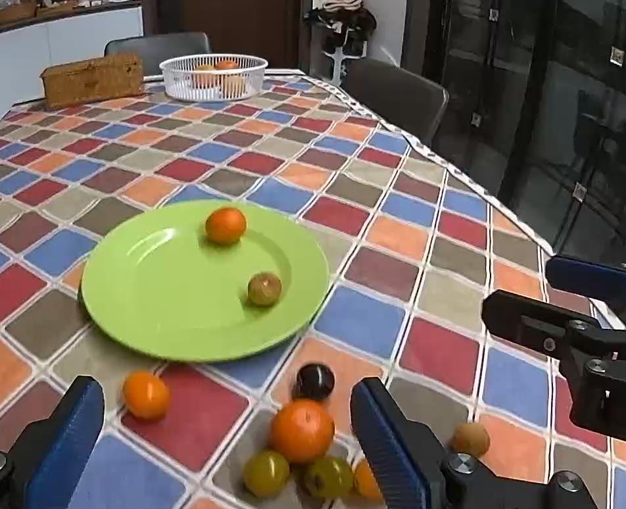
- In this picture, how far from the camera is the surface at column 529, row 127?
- 136.5 centimeters.
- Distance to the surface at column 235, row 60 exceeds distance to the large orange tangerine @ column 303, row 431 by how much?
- 76.6 centimeters.
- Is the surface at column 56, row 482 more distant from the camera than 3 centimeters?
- Yes.
